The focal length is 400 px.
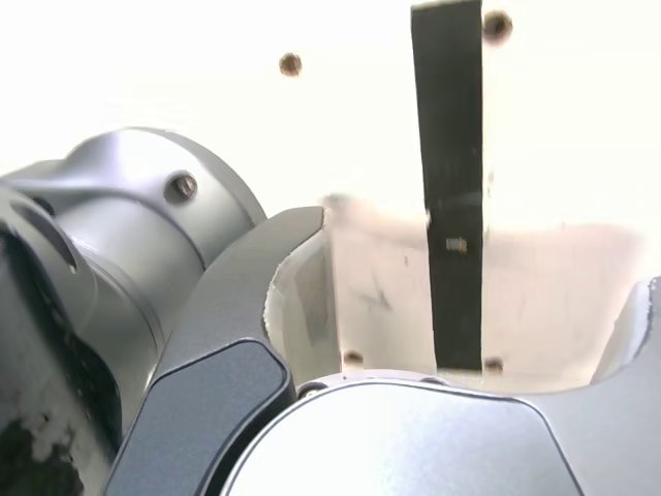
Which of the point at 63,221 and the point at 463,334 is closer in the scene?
the point at 63,221

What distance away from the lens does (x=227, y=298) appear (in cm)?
8.4

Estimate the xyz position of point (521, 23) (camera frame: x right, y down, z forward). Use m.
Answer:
(0.055, -0.064, 0.114)

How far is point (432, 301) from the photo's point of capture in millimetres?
170

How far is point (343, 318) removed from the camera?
18.9cm

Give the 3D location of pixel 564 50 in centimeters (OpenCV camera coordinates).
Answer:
(6.8, -5.7, 11.4)

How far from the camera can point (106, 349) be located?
0.12 m

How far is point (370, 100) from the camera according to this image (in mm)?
135

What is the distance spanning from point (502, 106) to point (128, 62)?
0.13m

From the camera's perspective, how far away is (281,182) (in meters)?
0.16

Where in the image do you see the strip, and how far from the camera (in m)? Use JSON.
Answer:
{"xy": [450, 185], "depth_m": 0.143}

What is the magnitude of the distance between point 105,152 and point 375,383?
0.14 metres

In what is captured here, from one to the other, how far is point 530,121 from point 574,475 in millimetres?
108

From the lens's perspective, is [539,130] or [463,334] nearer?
[539,130]

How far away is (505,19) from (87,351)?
0.15 metres

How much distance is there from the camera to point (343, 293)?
0.18 meters

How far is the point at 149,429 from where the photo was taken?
0.204ft

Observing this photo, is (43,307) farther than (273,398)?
Yes
